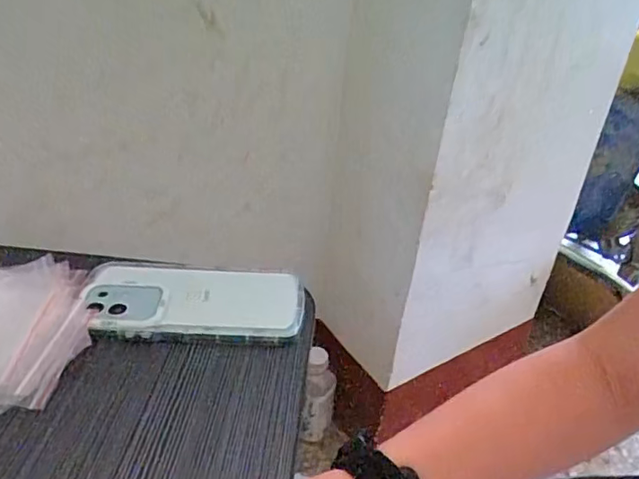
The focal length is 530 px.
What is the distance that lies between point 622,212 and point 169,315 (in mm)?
1085

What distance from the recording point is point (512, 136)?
64.7 centimetres

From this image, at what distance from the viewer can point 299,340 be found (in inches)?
15.39

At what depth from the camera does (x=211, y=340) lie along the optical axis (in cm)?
37.9

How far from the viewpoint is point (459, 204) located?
2.152ft

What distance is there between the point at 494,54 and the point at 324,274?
1.134 feet

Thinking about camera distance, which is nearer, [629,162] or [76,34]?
[76,34]

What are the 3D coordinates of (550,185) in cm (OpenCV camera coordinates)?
(32.8, -7.7, 75.1)

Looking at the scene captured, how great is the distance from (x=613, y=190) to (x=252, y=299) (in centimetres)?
97.7

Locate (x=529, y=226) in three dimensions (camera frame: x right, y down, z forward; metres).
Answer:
(0.304, -0.019, 0.765)

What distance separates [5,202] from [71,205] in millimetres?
59

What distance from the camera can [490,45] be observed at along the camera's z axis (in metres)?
0.549

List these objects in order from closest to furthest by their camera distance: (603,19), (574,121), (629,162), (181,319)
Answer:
1. (181,319)
2. (603,19)
3. (574,121)
4. (629,162)

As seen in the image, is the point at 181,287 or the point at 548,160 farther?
the point at 548,160

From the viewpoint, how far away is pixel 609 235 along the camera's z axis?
3.899ft

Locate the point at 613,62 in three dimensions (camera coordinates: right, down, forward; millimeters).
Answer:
(382, -230, 687)

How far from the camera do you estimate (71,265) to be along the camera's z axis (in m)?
0.431

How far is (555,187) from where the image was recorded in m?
0.758

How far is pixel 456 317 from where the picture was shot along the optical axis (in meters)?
0.788

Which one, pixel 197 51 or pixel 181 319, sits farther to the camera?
pixel 197 51

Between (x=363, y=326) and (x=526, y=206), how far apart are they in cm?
28.3

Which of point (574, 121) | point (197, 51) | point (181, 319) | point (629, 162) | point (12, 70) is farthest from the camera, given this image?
point (629, 162)

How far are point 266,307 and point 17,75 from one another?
11.98 inches
